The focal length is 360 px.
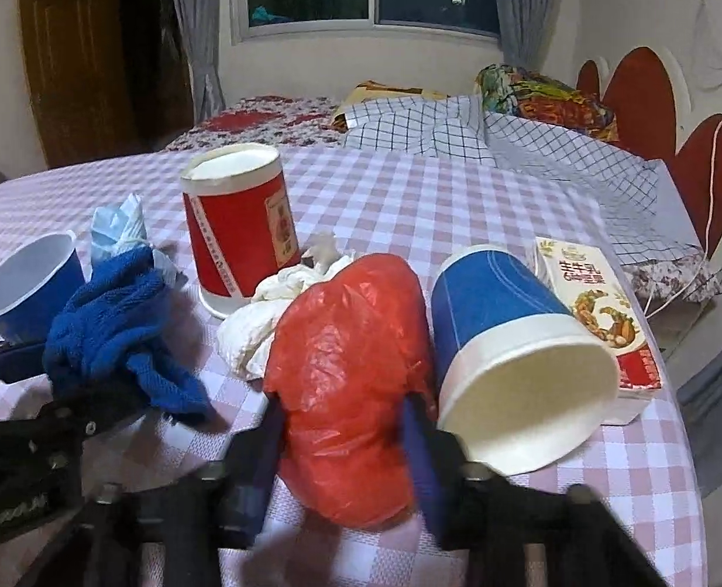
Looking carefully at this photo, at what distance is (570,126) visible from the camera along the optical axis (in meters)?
1.138

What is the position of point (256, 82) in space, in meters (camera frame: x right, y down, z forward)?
(-0.652, -1.377, 1.955)

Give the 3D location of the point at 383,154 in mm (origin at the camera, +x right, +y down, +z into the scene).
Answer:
(26, -156, 381)

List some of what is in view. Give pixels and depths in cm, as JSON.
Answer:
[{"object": "flat carton", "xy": [595, 310], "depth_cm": 15.2}, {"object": "checked tablecloth", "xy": [454, 210], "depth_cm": 28.9}, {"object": "tipped blue-and-white cup", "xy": [512, 352], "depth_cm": 9.3}, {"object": "red plastic bag", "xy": [349, 374], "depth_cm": 10.9}]

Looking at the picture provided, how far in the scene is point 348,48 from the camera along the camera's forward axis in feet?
5.869

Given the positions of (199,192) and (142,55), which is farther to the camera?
(142,55)

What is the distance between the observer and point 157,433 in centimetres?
13.3

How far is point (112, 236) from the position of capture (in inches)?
7.45

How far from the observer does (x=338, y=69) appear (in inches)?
73.97

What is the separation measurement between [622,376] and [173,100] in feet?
11.069

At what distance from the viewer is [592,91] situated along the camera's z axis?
4.261 ft

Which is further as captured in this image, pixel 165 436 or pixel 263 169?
pixel 263 169

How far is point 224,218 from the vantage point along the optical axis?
0.159 meters

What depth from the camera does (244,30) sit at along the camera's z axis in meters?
1.747

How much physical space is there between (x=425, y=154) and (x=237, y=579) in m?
1.012

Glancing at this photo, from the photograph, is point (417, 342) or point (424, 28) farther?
point (424, 28)

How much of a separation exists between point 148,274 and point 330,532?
0.151m

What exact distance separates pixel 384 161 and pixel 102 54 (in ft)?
9.162
